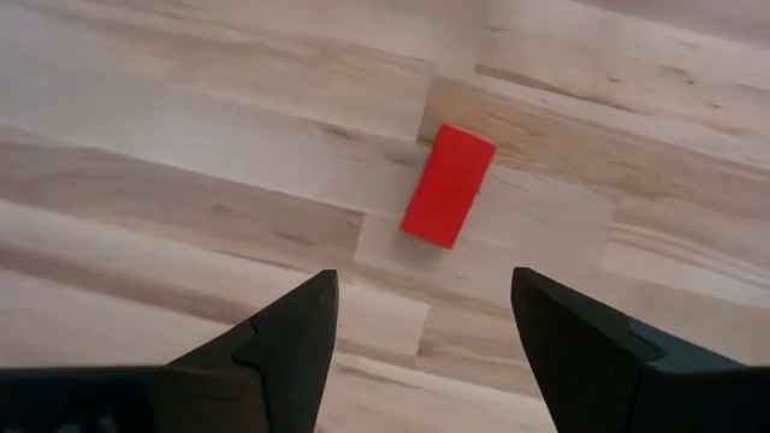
longest dimension the red block located at 448,184
Use a full sentence. Answer: Judging from the image, the red block located at 448,184 is about 61 mm long.
The red block located at 448,184: how wide? Use a full sentence. Answer: The width across the red block located at 448,184 works out to 31 mm.
Depth of the red block located at 448,184 from the viewer? Use a full sentence. Answer: The depth at the red block located at 448,184 is 205 mm.
